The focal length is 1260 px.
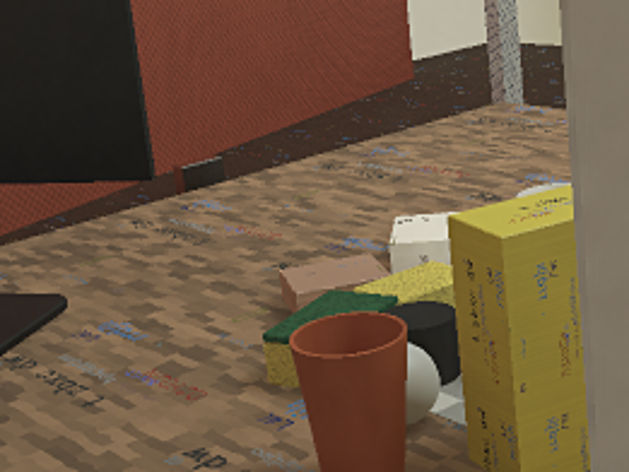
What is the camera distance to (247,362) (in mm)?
1022

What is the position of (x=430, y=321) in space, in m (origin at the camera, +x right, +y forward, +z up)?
(0.085, 0.925, -0.062)

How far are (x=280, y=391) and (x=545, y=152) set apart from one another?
2.325ft

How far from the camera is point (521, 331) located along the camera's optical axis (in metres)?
0.736

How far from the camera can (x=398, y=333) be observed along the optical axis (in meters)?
0.793

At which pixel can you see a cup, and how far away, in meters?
(355, 400), 0.759 meters

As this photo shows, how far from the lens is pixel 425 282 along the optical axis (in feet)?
3.458

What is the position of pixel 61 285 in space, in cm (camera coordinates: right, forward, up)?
(-24.7, 127.3, -4.8)

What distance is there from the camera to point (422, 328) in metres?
0.914

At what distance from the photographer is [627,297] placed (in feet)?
1.081

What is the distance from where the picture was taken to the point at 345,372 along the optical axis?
2.467 feet

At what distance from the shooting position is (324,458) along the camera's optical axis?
788 mm

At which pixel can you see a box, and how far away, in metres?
(521, 338), 0.737 metres
